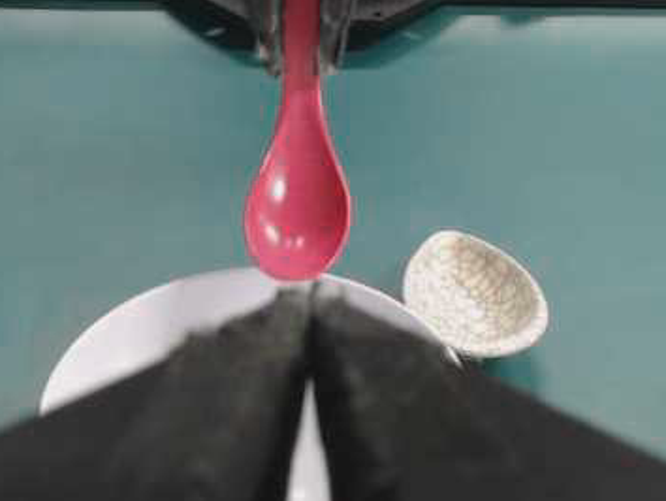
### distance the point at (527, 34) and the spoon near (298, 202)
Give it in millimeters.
about 427 millimeters

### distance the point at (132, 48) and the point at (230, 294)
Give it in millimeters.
about 257 millimeters

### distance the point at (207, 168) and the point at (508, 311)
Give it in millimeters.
about 182 millimeters

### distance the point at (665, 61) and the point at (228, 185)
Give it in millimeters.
about 278 millimeters

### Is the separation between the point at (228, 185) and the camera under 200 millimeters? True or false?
false

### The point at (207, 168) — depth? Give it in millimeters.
about 605 millimeters

